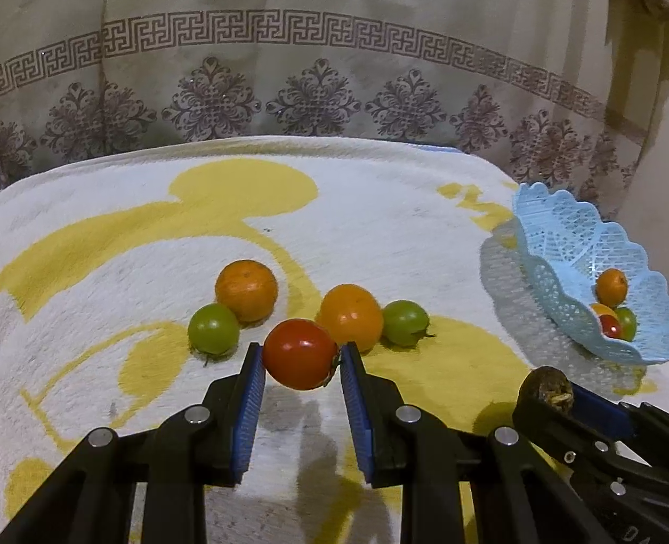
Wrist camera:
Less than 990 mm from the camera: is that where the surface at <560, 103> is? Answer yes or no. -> yes
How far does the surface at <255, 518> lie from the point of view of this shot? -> 115 mm
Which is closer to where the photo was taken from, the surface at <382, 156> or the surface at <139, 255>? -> the surface at <139, 255>
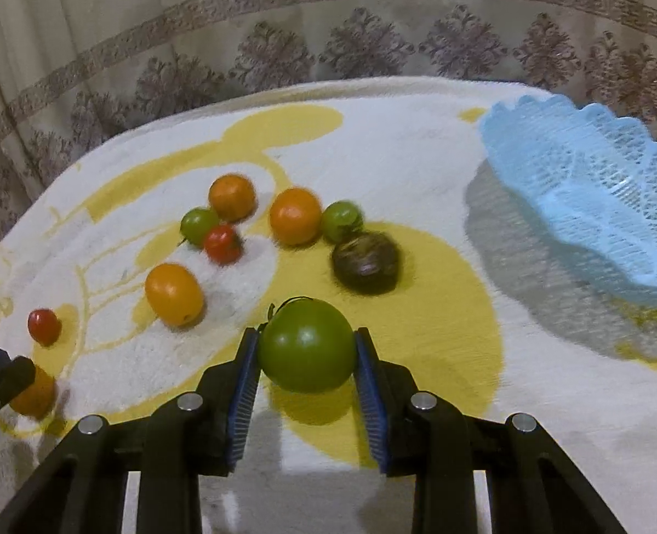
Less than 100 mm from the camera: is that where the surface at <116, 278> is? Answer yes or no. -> no
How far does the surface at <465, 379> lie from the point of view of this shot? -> 144 mm
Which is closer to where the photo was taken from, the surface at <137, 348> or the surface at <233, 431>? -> the surface at <233, 431>
